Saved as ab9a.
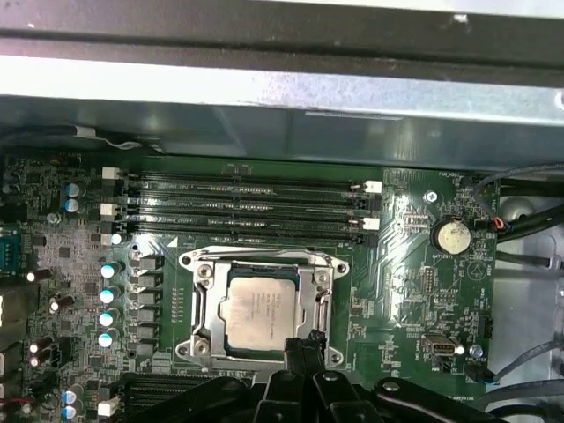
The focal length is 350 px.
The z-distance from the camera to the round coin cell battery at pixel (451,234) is 21.0 cm.
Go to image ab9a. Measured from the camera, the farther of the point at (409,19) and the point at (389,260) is the point at (389,260).
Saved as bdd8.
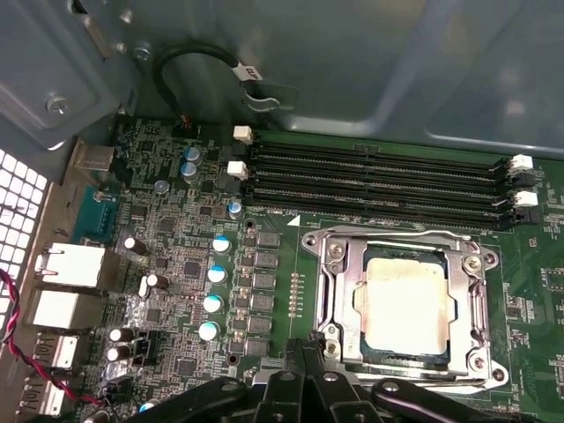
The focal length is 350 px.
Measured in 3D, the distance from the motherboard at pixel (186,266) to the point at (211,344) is 4.1 cm.
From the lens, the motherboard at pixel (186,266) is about 17.6 cm away.
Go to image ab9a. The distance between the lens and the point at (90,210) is 21.2 cm.
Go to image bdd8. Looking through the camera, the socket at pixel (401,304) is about 16.7 cm away.
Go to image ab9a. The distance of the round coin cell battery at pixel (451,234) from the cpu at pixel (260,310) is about 12.4 cm.
